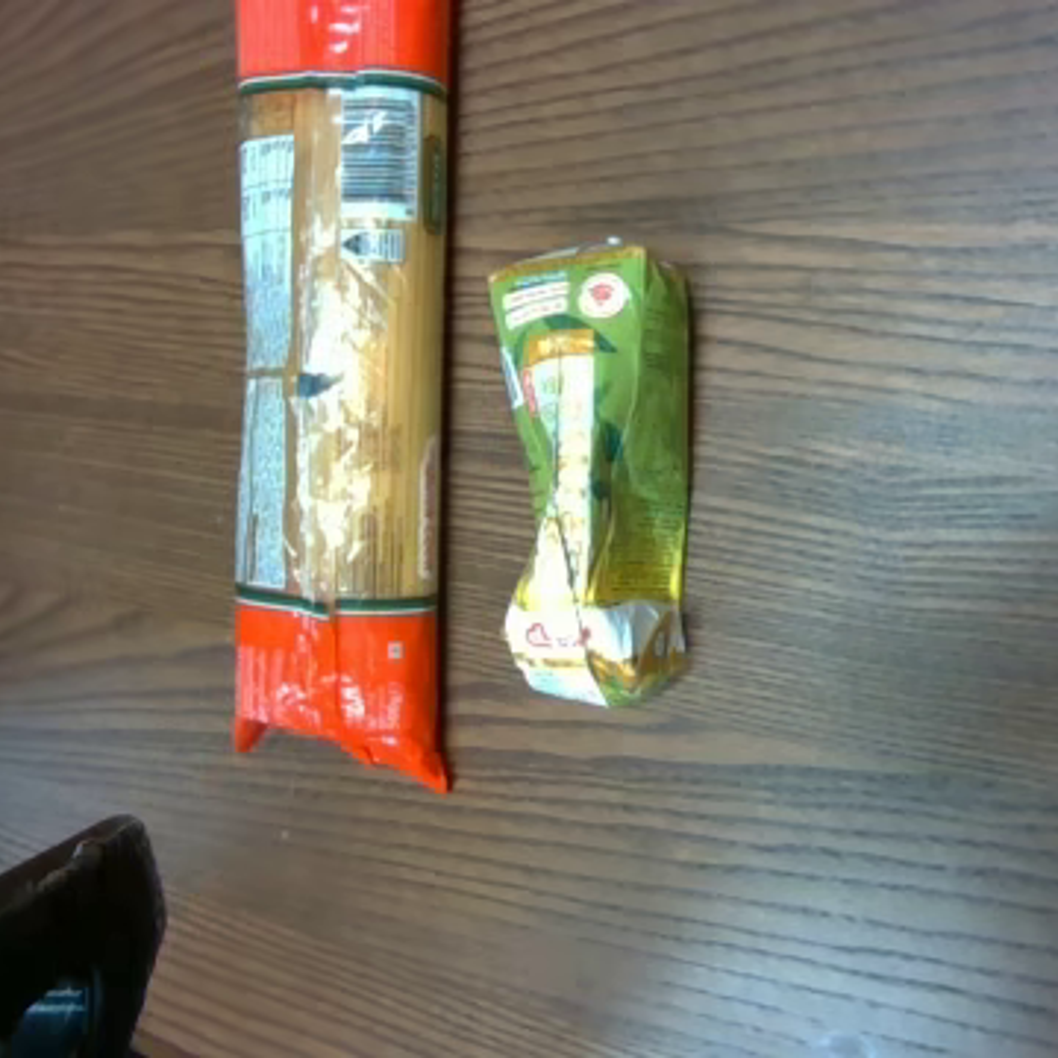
- narrower than 4 cm, the green packet at (595, 298)? (yes/no)
- no
- What's the biggest dimension of the green packet at (595, 298), in centimetres? Tell me briefly.
- It's about 13.8 cm long.
